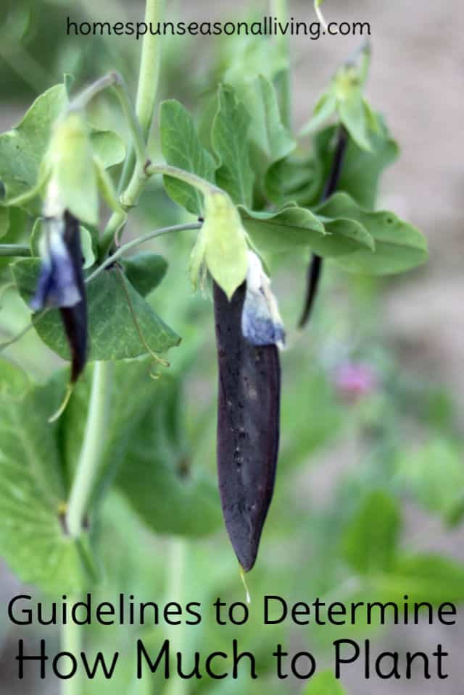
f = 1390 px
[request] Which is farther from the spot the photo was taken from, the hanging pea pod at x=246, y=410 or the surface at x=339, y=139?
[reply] The surface at x=339, y=139
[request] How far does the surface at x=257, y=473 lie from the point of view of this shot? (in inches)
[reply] 11.4 inches
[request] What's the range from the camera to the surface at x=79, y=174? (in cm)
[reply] 26.6 centimeters
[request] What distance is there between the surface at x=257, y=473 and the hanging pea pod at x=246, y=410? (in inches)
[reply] 0.5 inches
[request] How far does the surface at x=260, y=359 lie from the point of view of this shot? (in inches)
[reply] 11.4 inches
